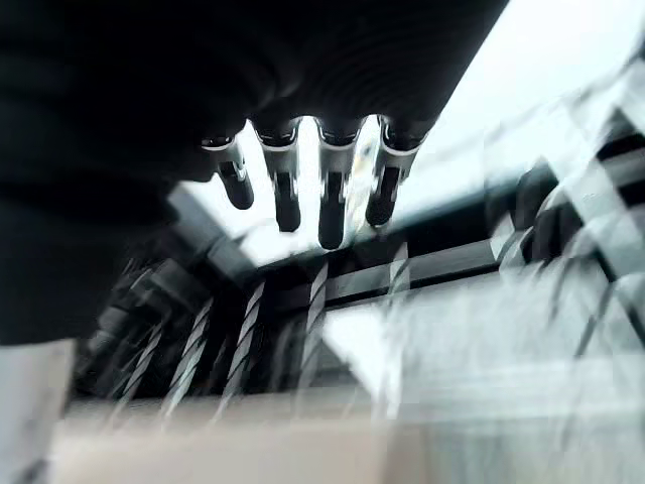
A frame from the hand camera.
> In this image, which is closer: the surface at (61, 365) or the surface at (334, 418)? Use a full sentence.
Between the surface at (334, 418) and the surface at (61, 365), the nearer to the camera turns out to be the surface at (61, 365).
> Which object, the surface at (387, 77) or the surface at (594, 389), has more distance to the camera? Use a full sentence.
Of the surface at (387, 77) and the surface at (594, 389), the camera is farther from the surface at (594, 389).
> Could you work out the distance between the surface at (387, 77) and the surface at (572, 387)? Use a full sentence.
The surface at (387, 77) and the surface at (572, 387) sit about 221 millimeters from each other.
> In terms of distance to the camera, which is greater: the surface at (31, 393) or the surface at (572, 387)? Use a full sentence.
Between the surface at (31, 393) and the surface at (572, 387), the more distant from the lens is the surface at (572, 387).
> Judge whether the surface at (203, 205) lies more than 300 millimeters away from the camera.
no
